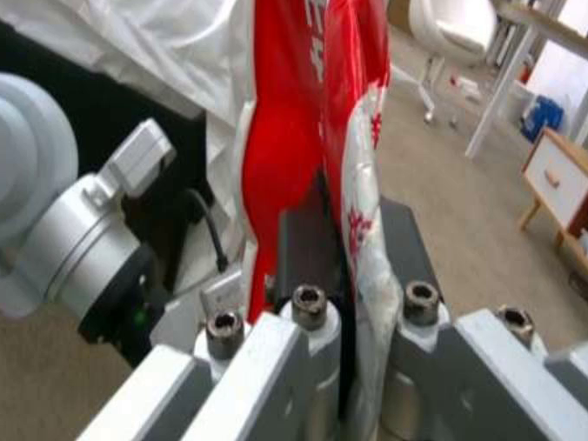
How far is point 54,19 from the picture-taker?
692 mm

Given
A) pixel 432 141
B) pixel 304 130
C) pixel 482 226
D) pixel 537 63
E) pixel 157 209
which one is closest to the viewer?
pixel 304 130

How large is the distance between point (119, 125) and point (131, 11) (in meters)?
0.15

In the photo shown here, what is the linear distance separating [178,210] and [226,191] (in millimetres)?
107

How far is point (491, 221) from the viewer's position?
77.36 inches

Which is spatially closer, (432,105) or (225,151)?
(225,151)

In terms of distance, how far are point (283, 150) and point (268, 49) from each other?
0.081 feet

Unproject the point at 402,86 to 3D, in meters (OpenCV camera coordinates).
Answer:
(0.788, -0.731, 3.052)

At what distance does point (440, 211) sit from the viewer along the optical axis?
1813mm

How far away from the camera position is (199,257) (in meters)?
0.84

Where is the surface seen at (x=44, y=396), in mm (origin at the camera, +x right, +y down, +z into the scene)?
(-396, 209, 684)

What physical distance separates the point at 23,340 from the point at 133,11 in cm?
45.3

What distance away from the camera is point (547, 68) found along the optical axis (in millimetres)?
3915

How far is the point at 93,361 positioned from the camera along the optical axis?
75.4 centimetres

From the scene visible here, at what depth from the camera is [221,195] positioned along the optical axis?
2.427 feet

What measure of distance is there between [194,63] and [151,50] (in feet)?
0.22

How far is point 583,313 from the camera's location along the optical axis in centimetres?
166.2

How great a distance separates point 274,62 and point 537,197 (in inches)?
85.60

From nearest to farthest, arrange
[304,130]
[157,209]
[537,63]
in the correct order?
[304,130], [157,209], [537,63]

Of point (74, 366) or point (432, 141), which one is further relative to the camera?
point (432, 141)

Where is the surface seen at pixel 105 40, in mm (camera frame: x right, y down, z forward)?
(-305, -219, 683)

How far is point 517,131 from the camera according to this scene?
12.052 feet

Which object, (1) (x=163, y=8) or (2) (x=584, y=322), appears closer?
(1) (x=163, y=8)
